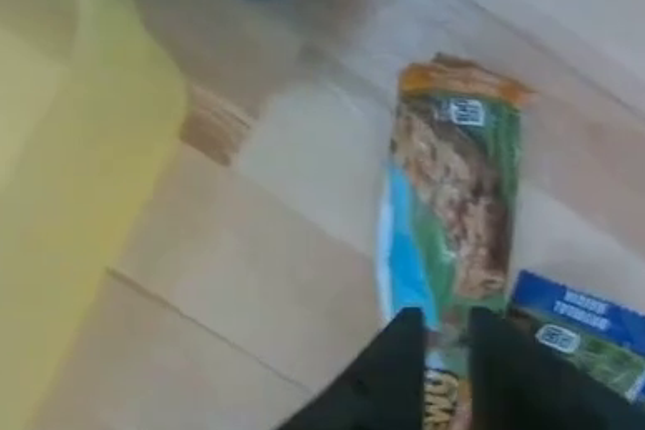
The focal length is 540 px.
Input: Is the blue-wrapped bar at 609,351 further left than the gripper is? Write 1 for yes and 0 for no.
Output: 0
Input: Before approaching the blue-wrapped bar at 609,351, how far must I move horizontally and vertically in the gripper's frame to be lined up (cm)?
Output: right: 4.7 centimeters, down: 2.4 centimeters
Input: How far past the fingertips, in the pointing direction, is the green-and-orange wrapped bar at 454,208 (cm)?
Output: 3.8 centimeters
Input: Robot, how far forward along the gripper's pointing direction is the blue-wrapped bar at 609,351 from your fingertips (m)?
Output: 0.028 meters
